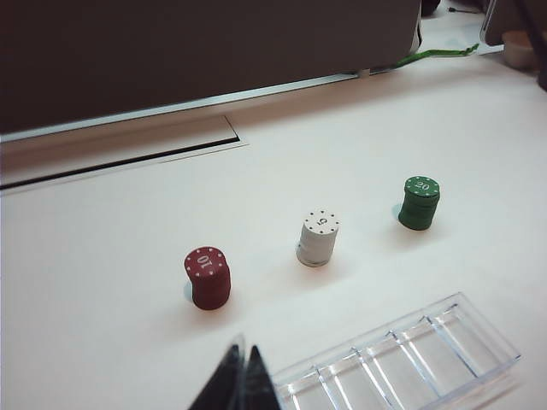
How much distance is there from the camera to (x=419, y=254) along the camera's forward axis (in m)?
0.446

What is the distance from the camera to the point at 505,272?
0.426 metres

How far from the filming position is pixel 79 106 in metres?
0.622

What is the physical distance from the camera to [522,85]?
0.784 meters

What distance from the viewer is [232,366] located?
89 millimetres

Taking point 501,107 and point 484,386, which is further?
point 501,107

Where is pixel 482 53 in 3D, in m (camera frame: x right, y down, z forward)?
(0.472, -0.358, 0.913)

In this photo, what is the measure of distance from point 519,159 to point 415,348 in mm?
386

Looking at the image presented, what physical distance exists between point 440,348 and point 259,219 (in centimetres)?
24.6

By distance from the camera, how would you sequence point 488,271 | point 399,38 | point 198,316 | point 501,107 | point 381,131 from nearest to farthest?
point 198,316
point 488,271
point 381,131
point 501,107
point 399,38

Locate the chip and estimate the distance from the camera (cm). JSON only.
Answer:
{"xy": [422, 185], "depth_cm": 45.6}

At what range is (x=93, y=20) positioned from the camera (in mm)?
552

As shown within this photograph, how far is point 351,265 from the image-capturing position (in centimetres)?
43.4

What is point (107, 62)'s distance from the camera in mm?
595

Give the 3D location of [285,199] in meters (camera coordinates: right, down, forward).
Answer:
(0.006, -0.009, 0.519)

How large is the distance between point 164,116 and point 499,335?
1.946 ft

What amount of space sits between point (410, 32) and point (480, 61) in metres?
0.214

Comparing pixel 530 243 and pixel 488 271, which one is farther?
pixel 530 243
